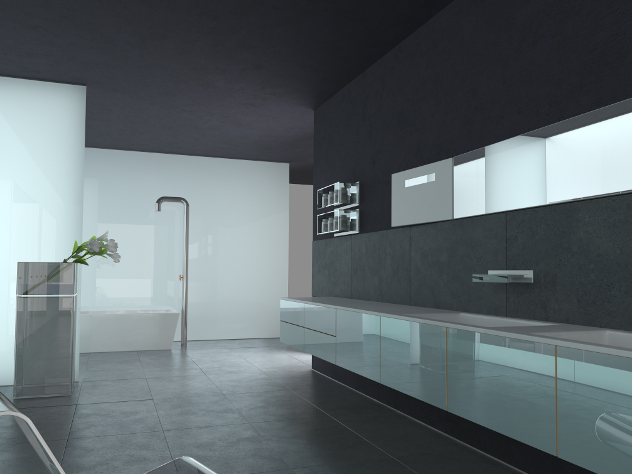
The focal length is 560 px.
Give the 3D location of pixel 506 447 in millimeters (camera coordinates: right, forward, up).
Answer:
(1403, 4075, -1556)

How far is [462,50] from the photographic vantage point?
4776 mm

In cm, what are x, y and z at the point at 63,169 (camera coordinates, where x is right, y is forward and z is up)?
(-319, 704, 85)

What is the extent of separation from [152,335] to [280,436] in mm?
5720

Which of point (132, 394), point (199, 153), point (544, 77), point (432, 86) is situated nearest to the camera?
point (544, 77)

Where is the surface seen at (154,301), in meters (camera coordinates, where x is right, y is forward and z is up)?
(-3.21, 11.00, -1.27)

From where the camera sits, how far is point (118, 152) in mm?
10941

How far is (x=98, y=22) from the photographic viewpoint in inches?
212

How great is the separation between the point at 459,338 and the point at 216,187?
8.83 m

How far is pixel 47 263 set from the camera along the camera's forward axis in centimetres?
620

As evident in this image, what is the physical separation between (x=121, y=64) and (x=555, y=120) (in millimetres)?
4875

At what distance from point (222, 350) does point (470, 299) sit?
6.28 metres

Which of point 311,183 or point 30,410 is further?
point 311,183

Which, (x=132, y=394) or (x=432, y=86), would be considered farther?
(x=132, y=394)

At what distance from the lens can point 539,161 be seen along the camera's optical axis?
12.5 feet

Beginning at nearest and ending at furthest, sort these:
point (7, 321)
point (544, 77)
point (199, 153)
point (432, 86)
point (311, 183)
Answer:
point (544, 77) < point (432, 86) < point (7, 321) < point (199, 153) < point (311, 183)

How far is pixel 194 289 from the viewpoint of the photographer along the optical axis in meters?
11.3

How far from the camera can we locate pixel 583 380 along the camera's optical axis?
251 centimetres

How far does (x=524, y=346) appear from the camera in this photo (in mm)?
2877

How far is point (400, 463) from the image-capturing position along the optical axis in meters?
4.07

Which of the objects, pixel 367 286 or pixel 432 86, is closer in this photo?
pixel 432 86

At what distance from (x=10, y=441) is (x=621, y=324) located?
182 inches

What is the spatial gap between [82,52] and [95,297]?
575 cm
